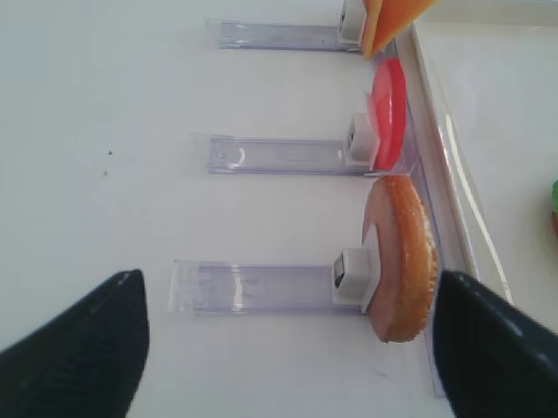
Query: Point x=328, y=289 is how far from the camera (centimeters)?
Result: 33.5 cm
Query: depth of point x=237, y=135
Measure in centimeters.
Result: 40.6 cm
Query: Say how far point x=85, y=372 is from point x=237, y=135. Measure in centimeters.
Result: 32.9 cm
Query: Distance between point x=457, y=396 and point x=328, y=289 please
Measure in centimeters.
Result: 22.9 cm
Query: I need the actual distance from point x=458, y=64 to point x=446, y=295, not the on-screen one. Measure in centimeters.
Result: 41.5 cm
